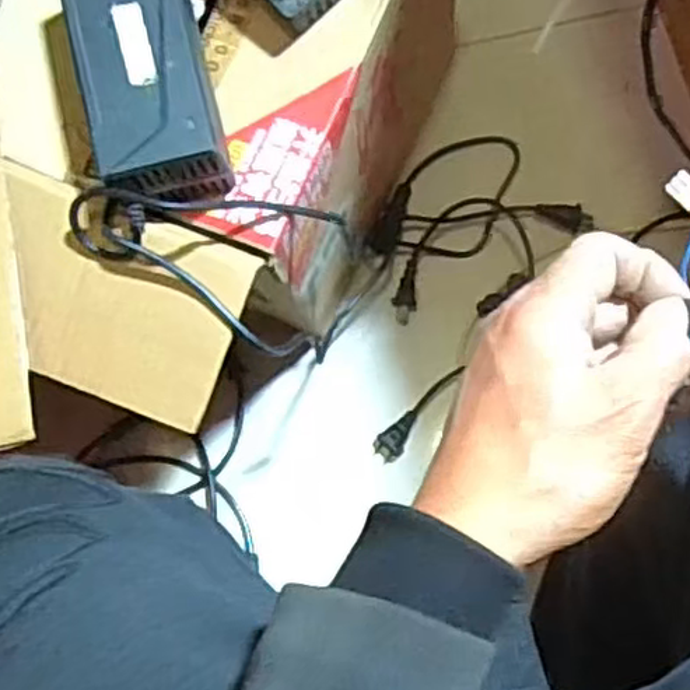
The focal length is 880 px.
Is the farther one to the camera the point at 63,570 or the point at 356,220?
the point at 356,220

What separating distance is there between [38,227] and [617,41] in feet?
1.90

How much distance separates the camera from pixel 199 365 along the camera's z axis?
56.4 centimetres

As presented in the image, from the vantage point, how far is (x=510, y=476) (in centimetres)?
28.8

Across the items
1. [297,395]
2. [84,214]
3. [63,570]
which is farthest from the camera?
[297,395]

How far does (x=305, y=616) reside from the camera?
0.30m

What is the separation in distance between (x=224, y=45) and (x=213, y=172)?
113 millimetres

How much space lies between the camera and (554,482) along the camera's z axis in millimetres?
285

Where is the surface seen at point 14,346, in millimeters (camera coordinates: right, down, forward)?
(-193, 1, 551)

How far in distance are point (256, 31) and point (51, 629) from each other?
42.0cm

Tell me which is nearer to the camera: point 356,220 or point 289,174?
point 289,174

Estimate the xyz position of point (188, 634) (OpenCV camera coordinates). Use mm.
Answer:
(-58, 108, 337)

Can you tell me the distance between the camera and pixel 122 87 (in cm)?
53.0

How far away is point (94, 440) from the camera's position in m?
0.81

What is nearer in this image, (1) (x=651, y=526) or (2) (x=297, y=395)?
(1) (x=651, y=526)

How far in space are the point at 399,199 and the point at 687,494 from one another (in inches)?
17.78

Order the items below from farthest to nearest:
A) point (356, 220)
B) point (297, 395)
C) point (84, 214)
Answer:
point (297, 395) → point (356, 220) → point (84, 214)

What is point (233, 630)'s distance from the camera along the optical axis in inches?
13.68

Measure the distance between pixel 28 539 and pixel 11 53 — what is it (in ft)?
1.24

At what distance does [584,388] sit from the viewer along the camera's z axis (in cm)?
28.7

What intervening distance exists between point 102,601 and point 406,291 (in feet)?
1.75

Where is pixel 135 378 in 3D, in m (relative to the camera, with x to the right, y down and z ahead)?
(-0.130, 0.022, 0.574)

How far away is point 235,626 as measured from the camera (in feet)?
1.15
